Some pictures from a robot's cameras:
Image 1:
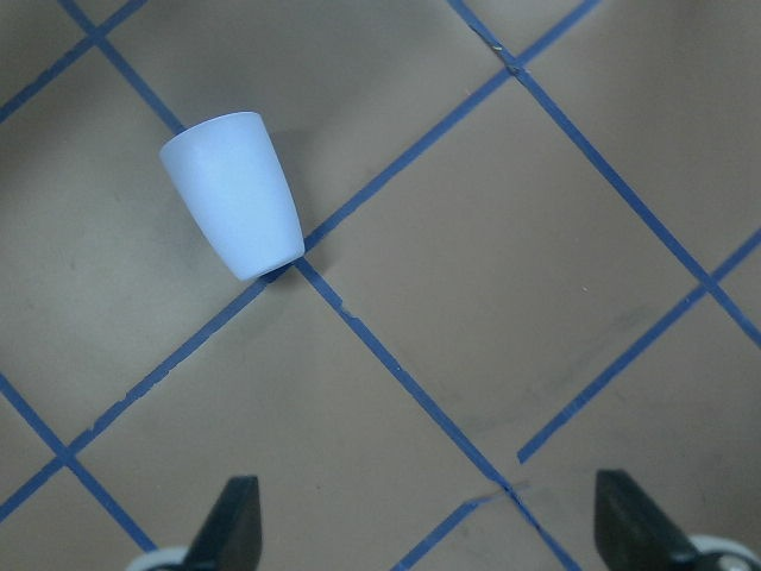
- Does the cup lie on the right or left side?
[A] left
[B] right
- [A]
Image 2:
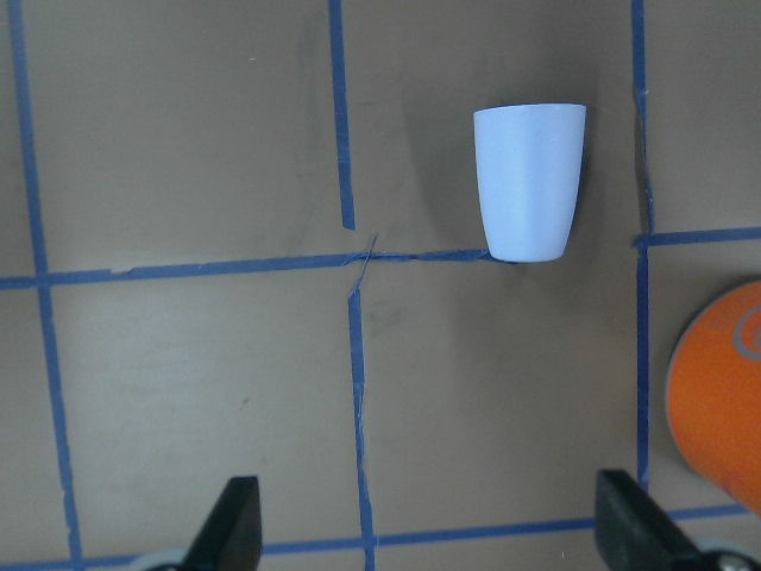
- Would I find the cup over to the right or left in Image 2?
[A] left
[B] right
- [B]
